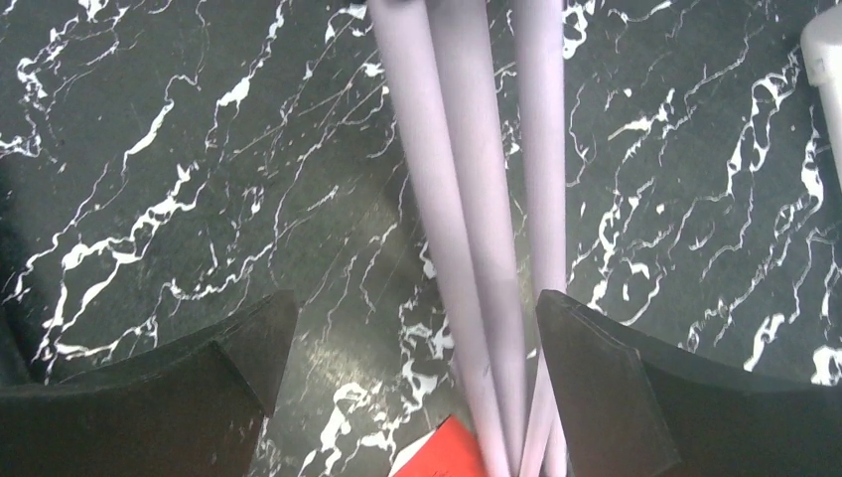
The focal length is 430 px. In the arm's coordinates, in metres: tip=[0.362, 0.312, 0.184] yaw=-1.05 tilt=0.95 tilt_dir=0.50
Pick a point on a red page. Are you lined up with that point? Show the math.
Red page: pixel (448, 457)
Spot straight below the gripper: (412, 286)
Error right in the picture ≈ 0.024 m
Error up in the picture ≈ -0.121 m
Picture right, in the arm's axes = (cos(yaw), sin(yaw)) = (cos(-1.05), sin(-1.05)) = (0.498, -0.867)
Picture up, in the arm's axes = (-sin(yaw), cos(yaw)) = (0.867, 0.498)
Move = error right × picture right + error up × picture up = 0.024 × (0.498, -0.867) + (-0.121) × (0.867, 0.498) = (-0.093, -0.081) m
Goal = tip + move = (0.362, 0.312) + (-0.093, -0.081) = (0.269, 0.231) m
Distance to move = √((-0.093)² + (-0.081)²) = 0.123 m
Lined up (within 0.02 m)? 0.123 ≥ 0.02, so no
